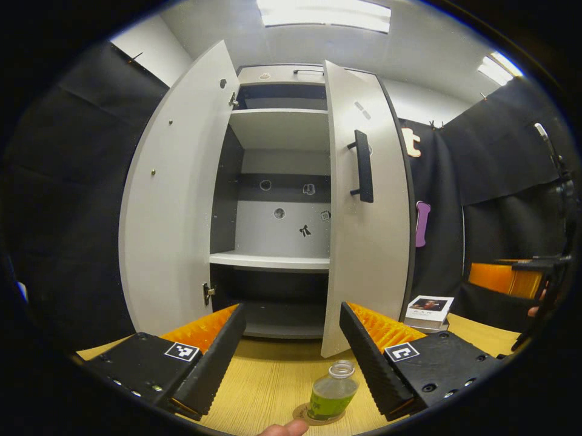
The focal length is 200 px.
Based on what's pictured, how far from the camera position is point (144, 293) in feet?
0.543

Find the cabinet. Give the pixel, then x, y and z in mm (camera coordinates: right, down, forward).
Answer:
(280, 130), at (-36, -309, 556)

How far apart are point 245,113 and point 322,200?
1.372 ft

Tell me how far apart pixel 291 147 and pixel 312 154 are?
0.082 meters

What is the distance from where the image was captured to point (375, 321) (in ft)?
0.344

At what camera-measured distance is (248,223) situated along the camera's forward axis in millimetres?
679

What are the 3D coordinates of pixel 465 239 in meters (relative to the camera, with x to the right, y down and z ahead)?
(1.026, 0.138, 0.797)

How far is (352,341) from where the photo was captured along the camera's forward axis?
0.101 m

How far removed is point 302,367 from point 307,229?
51.1 cm

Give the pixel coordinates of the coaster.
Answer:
(303, 417)

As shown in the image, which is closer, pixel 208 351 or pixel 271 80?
pixel 208 351

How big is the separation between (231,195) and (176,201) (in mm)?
344

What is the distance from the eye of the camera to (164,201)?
0.223 m

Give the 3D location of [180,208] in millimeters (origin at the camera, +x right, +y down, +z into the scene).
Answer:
(-173, -18, 273)

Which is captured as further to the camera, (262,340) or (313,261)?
(262,340)

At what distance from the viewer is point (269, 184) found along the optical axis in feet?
2.242

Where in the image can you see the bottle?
(331,391)

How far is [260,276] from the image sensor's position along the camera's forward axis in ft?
2.129

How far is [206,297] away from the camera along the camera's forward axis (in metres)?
0.364

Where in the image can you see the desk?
(271, 381)

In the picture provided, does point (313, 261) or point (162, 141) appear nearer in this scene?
point (162, 141)
